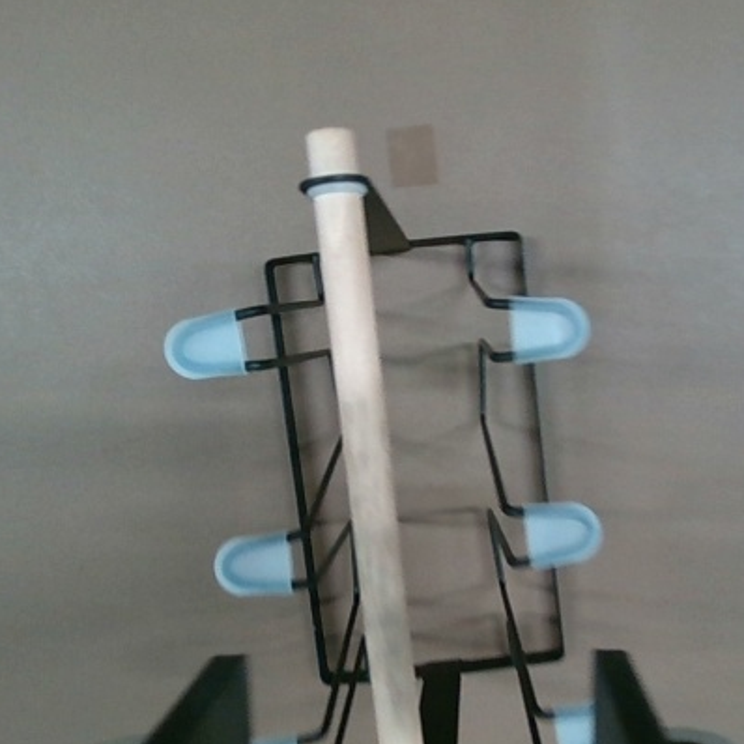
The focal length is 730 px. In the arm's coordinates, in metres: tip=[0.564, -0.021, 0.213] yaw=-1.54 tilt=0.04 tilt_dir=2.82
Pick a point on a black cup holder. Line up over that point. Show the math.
Black cup holder: pixel (425, 473)
Going straight down, the gripper lands at: (453, 471)
Offset right in the image ≈ -0.015 m
Offset up in the image ≈ -0.002 m
Image right, in the arm's axes = (cos(yaw), sin(yaw)) = (cos(-1.54), sin(-1.54)) = (0.031, -1.000)
Image up, in the arm's axes = (-sin(yaw), cos(yaw)) = (1.000, 0.031)
Move = offset right × image right + offset up × image up = -0.015 × (0.031, -1.000) + (-0.002) × (1.000, 0.031) = (-0.002, 0.015) m
Target = tip + move = (0.564, -0.021) + (-0.002, 0.015) = (0.562, -0.006) m
Distance to move = √((-0.002)² + 0.015²) = 0.015 m
Lined up before the move (within 0.02 m)? 0.015 < 0.02, so yes
